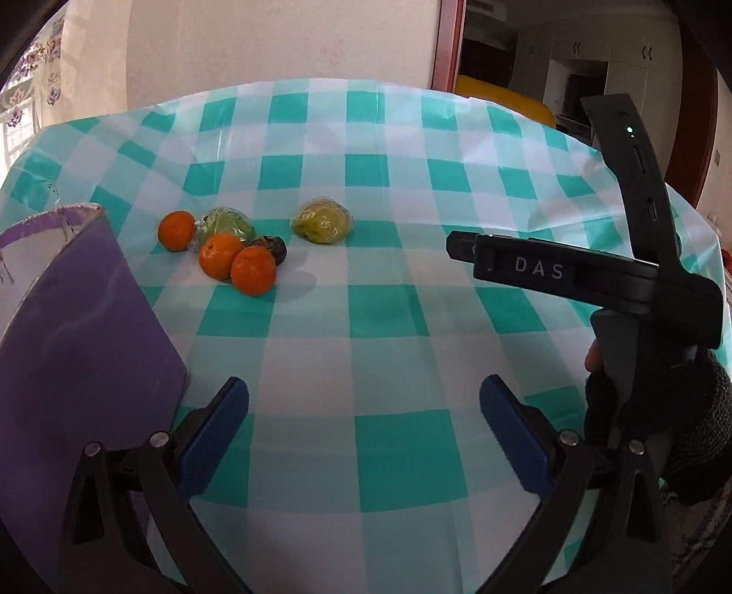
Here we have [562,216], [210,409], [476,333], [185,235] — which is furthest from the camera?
[562,216]

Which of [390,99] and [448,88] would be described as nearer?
[390,99]

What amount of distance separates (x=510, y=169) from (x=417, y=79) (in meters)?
0.472

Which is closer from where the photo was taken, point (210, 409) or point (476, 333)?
point (210, 409)

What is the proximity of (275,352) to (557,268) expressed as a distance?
168 millimetres

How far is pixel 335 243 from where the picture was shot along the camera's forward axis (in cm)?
28.0

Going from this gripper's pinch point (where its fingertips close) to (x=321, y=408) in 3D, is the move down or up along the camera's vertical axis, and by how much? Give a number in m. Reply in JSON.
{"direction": "down", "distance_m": 0.028}

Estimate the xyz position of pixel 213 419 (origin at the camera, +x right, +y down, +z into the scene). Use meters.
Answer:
(-0.050, 0.039, 0.077)

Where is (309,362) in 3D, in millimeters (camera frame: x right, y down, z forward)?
(-36, 40, 177)

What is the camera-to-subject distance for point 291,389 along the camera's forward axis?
161 millimetres

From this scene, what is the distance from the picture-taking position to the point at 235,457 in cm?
12.4

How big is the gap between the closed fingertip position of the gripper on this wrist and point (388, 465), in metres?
0.054

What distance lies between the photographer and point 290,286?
22.9 centimetres

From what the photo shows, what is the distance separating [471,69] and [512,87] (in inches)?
30.98

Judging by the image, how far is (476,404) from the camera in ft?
0.527

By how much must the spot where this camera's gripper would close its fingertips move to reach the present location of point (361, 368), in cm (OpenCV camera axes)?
(-0.2, 0.8, 4.6)

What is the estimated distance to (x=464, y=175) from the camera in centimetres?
35.6

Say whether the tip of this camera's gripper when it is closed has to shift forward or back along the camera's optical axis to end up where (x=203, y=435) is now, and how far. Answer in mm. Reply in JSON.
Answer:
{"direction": "back", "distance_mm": 61}

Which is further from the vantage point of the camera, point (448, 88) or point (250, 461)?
point (448, 88)

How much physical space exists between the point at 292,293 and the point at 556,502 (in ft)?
0.706

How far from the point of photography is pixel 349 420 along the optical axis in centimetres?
15.0

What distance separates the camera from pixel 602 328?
0.111 metres

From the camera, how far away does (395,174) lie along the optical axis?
0.349 metres

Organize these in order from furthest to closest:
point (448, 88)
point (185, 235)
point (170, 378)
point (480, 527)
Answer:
1. point (448, 88)
2. point (185, 235)
3. point (170, 378)
4. point (480, 527)

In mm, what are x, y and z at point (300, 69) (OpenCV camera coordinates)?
(-180, -645, 575)

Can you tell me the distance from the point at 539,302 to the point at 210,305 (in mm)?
299

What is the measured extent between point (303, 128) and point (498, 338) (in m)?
0.365
